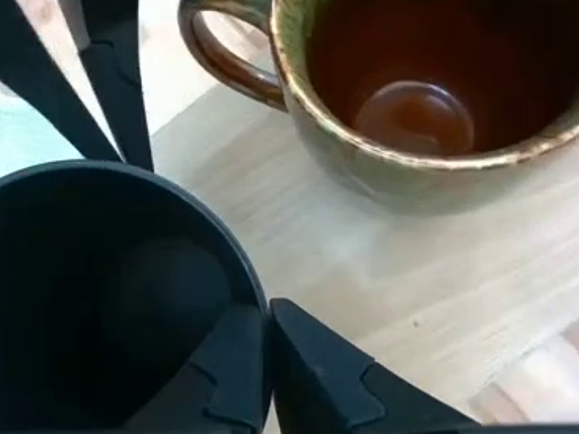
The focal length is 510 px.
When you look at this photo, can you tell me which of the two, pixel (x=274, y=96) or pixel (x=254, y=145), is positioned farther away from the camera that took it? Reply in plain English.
Pixel (x=254, y=145) is deeper.
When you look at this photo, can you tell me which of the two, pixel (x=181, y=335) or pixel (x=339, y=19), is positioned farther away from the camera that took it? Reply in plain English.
Pixel (x=339, y=19) is deeper.
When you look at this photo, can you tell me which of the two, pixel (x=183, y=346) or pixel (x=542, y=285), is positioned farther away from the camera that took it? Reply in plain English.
Pixel (x=542, y=285) is deeper.
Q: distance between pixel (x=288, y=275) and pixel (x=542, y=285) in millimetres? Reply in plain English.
112 mm or so.
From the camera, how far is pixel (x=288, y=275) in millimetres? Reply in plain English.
247 mm.
